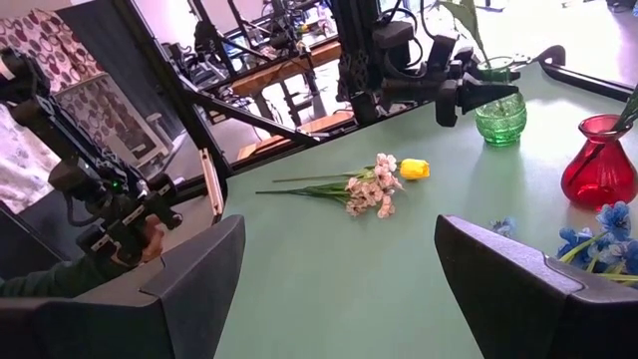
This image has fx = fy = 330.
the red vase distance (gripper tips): 15 inches
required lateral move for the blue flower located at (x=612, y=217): right
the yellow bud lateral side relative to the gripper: right
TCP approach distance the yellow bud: 16 inches
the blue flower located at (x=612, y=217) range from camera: 10 inches
